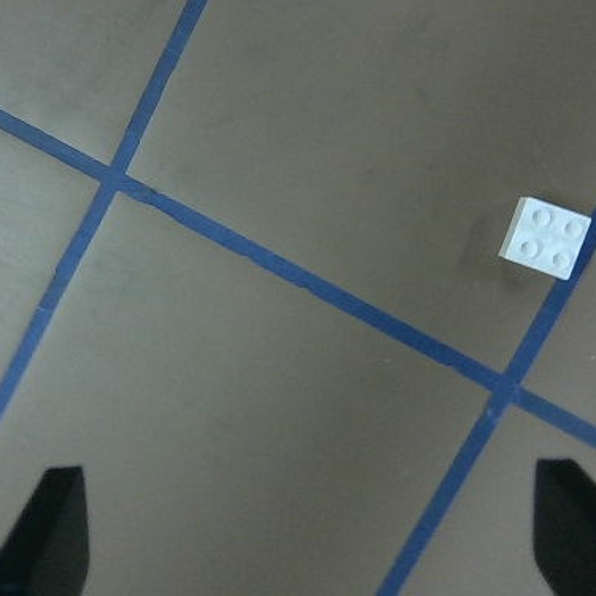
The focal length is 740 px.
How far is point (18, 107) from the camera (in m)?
0.417
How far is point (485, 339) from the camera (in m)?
0.382
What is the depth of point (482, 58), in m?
0.379
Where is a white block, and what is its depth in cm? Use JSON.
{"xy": [545, 234], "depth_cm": 35.8}
